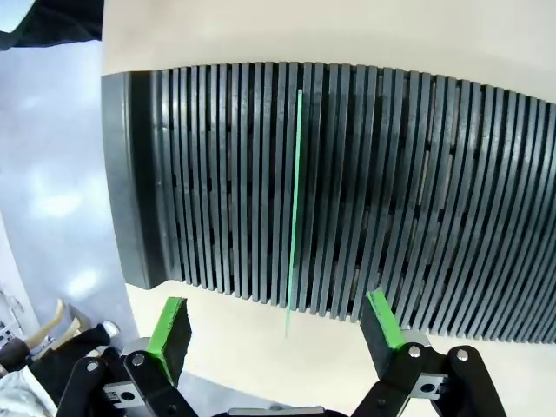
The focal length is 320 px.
[request] From the viewpoint of this shot, is the black rack at 433,191 under 30cm away? Reply YES or NO.
[reply] YES
[request] From the viewpoint of this shot, is point 135,234 under 50cm away? Reply YES or NO.
[reply] YES
[request] From the viewpoint of this shot, is point 220,117 under 8.4cm away? Reply YES or NO.
[reply] NO
[request] From the viewpoint of this shot, is point 25,162 under 90cm away? Reply YES or NO.
[reply] NO
[request] From the viewpoint of this shot, is point 104,36 under 10cm away? Reply YES or NO.
[reply] NO
